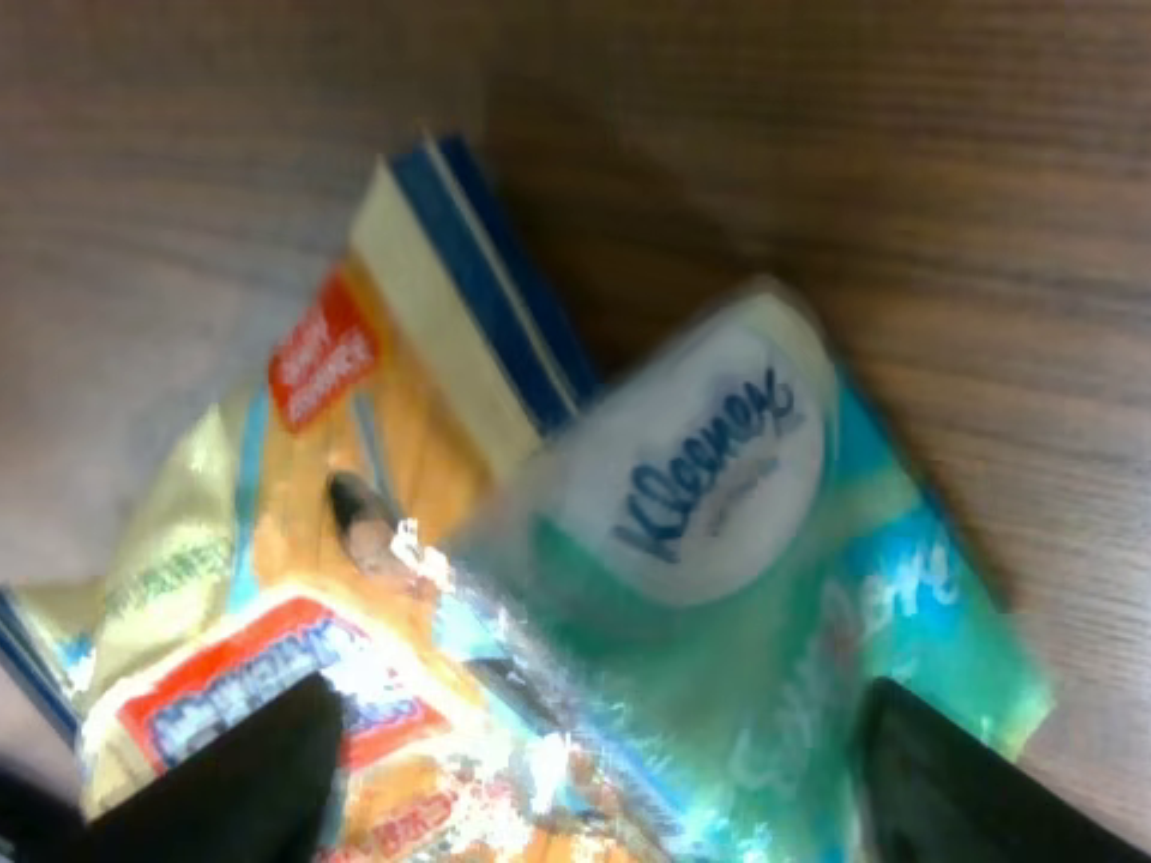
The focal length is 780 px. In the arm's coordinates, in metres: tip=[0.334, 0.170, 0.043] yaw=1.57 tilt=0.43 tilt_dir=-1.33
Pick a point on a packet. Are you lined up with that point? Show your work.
Packet: pixel (713, 562)
Spot straight below the gripper: (715, 501)
Error right in the image ≈ 0.010 m
Error up in the image ≈ 0.022 m, ignoring height (the point only appears below the landing spot because of the viewpoint)
Image right, in the arm's axes = (cos(yaw), sin(yaw)) = (cos(1.57), sin(1.57)) = (0.001, 1.000)
Image up, in the arm's axes = (-sin(yaw), cos(yaw)) = (-1.000, 0.001)
Move = error right * image right + error up * image up = 0.010 * (0.001, 1.000) + 0.022 * (-1.000, 0.001) = (-0.022, 0.010) m
New position = tip + move = (0.334, 0.170) + (-0.022, 0.010) = (0.312, 0.180) m
Distance to move = sqrt((-0.022)^2 + 0.010^2) = 0.024 m
Lined up (within 0.02 m)? 0.024 >= 0.02, so no
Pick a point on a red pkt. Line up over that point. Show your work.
Red pkt: pixel (324, 355)
Spot straight below the gripper: (715, 501)
Error right in the image ≈ -0.054 m
Error up in the image ≈ 0.029 m
Image right, in the arm's axes = (cos(yaw), sin(yaw)) = (cos(1.57), sin(1.57)) = (0.001, 1.000)
Image up, in the arm's axes = (-sin(yaw), cos(yaw)) = (-1.000, 0.001)
Move = error right * image right + error up * image up = -0.054 * (0.001, 1.000) + 0.029 * (-1.000, 0.001) = (-0.029, -0.054) m
New position = tip + move = (0.334, 0.170) + (-0.029, -0.054) = (0.305, 0.116) m
Distance to move = sqrt((-0.029)^2 + (-0.054)^2) = 0.061 m
Lined up already (within 0.02 m)? 0.061 >= 0.02, so no
